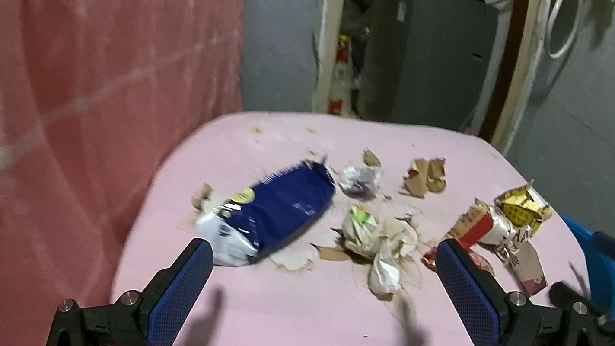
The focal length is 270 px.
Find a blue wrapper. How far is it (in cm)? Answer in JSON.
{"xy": [259, 220], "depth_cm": 16.3}
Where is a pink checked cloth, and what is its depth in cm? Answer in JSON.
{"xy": [143, 79], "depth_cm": 20.3}
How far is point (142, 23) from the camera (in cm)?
17.4
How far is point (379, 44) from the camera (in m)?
1.261
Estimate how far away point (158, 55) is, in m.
0.220
